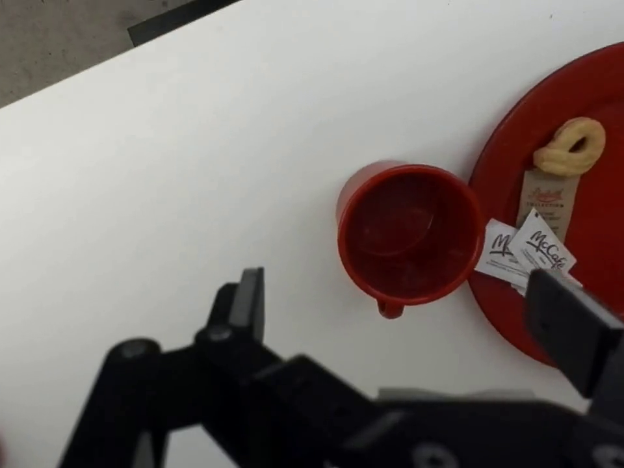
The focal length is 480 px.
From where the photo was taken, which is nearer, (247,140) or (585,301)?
(585,301)

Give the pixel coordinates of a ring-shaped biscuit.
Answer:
(565, 156)

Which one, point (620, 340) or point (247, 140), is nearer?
point (620, 340)

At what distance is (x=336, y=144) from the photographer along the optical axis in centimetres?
36.9

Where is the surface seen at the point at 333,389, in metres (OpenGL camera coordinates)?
(0.004, -0.030, -0.091)

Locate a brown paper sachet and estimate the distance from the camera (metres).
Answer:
(549,202), 0.373 metres

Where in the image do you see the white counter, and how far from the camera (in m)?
(100, 246), 0.386 m

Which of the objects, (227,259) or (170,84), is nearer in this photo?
(170,84)

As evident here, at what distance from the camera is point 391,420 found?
0.081 metres

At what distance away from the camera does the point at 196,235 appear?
38.5 centimetres

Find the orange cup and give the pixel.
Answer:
[409, 237]

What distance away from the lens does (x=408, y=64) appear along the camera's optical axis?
356mm

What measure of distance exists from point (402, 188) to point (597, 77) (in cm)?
15.4

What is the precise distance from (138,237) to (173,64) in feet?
0.452

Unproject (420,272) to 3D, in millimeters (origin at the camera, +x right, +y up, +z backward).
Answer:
(77, -28, -343)

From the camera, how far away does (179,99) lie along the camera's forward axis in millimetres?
358

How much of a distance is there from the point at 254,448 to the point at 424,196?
30.2 centimetres

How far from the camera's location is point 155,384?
9.8 centimetres

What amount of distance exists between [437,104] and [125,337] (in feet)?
1.048

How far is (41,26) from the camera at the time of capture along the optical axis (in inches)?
52.16

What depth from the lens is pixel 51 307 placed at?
1.308 ft
